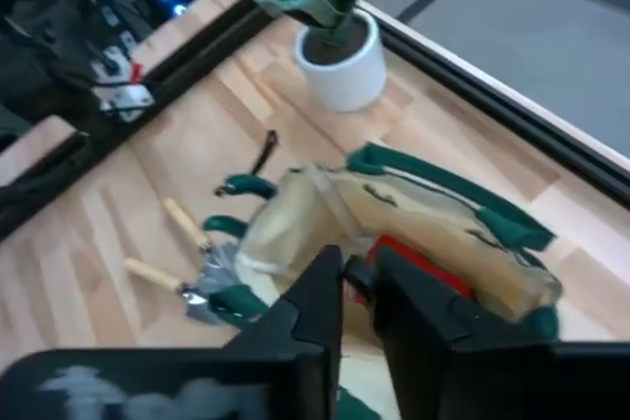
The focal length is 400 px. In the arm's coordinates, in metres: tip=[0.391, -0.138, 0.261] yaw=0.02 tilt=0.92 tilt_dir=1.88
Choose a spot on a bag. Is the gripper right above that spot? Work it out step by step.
Bag: at (394, 196)
Where the gripper would land: (452, 368)
Offset right in the picture ≈ -0.013 m
Offset up in the picture ≈ 0.097 m
Picture right, in the arm's axes = (cos(yaw), sin(yaw)) = (cos(0.02), sin(0.02)) = (1.000, 0.020)
Picture up, in the arm's axes = (-sin(yaw), cos(yaw)) = (-0.020, 1.000)
Move = offset right × picture right + offset up × picture up = -0.013 × (1.000, 0.020) + 0.097 × (-0.020, 1.000) = (-0.015, 0.097) m
Goal = tip + move = (0.391, -0.138) + (-0.015, 0.097) = (0.376, -0.041) m
Length of the move = √((-0.015)² + 0.097²) = 0.098 m
Lined up (within 0.02 m)? 0.098 ≥ 0.02, so no
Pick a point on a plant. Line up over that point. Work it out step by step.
Plant: at (316, 1)
Where the gripper would land: (452, 368)
Offset right in the picture ≈ -0.057 m
Offset up in the picture ≈ 0.273 m
Picture right, in the arm's axes = (cos(yaw), sin(yaw)) = (cos(0.02), sin(0.02)) = (1.000, 0.020)
Picture up, in the arm's axes = (-sin(yaw), cos(yaw)) = (-0.020, 1.000)
Move = offset right × picture right + offset up × picture up = -0.057 × (1.000, 0.020) + 0.273 × (-0.020, 1.000) = (-0.062, 0.272) m
Goal = tip + move = (0.391, -0.138) + (-0.062, 0.272) = (0.329, 0.134) m
Length of the move = √((-0.062)² + 0.272²) = 0.279 m
Lined up already (within 0.02 m)? 0.279 ≥ 0.02, so no
